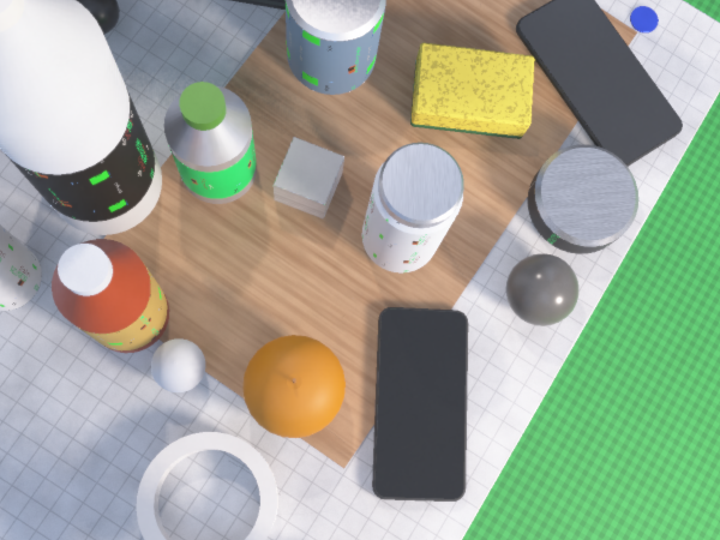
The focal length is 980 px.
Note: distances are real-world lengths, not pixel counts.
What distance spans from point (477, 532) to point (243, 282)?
2.328 feet

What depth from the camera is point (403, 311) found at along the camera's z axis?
0.769 meters

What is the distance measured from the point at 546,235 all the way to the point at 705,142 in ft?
2.669

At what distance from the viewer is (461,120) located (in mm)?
786

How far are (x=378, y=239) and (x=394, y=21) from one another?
0.734 ft

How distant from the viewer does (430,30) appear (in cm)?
83.1

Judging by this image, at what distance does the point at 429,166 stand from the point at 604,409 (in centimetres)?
84.2

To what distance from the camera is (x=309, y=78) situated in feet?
2.585

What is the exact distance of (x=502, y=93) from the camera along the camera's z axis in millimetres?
786

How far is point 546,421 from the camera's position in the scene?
4.519ft

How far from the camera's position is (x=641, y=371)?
140.1 cm

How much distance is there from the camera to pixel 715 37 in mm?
849

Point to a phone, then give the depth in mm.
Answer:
(420, 405), 755 mm

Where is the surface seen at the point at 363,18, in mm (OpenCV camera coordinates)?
(2, -183, 710)

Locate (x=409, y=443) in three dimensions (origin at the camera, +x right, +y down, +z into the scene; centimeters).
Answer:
(3.8, 13.2, 74.8)
